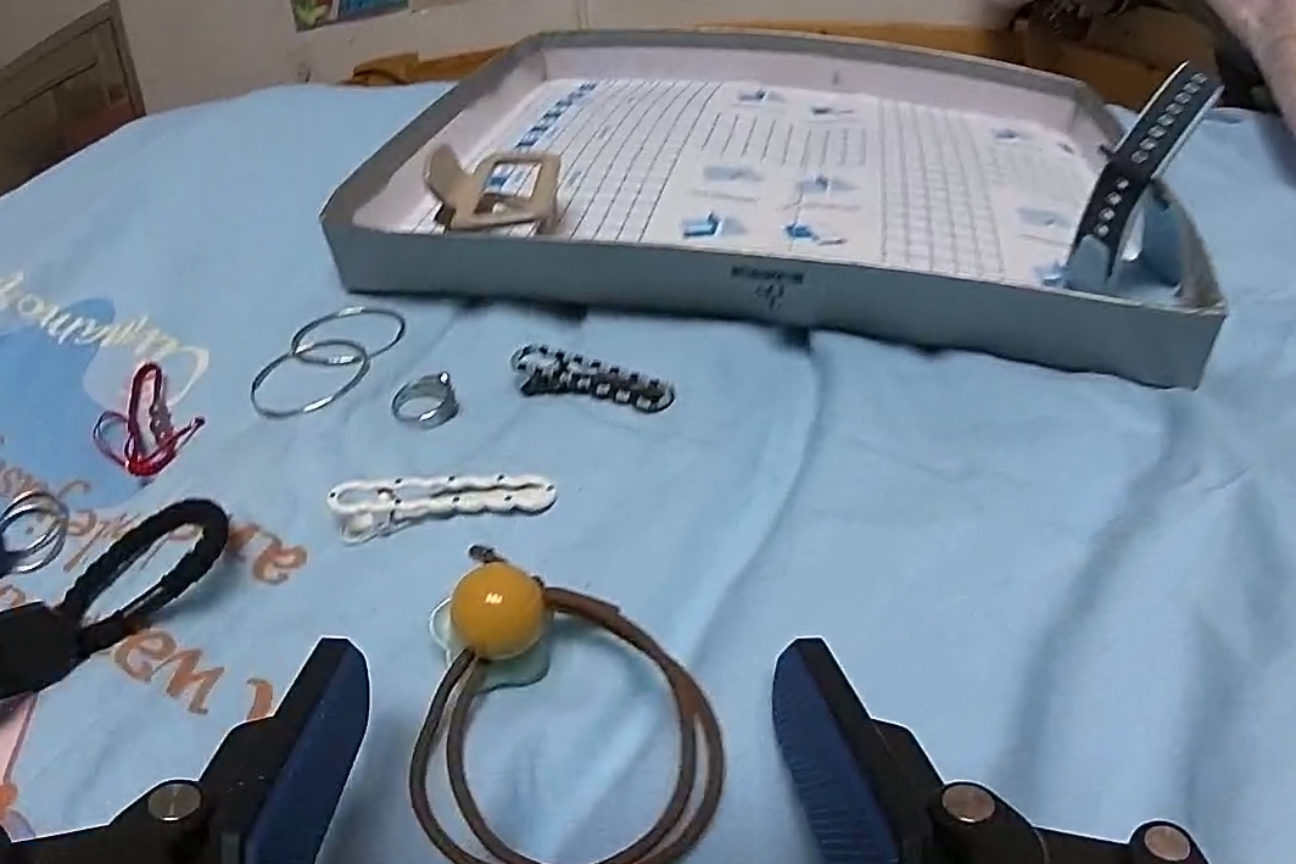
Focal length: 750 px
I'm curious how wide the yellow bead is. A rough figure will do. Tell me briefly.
I'd put it at 2 cm.
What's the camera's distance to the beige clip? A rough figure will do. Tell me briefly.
About 27 cm.
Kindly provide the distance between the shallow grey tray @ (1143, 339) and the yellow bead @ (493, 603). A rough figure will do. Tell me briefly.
It's about 21 cm.
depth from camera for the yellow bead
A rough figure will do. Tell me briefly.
I'd estimate 13 cm.
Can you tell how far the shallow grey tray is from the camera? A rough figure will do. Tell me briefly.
18 cm.
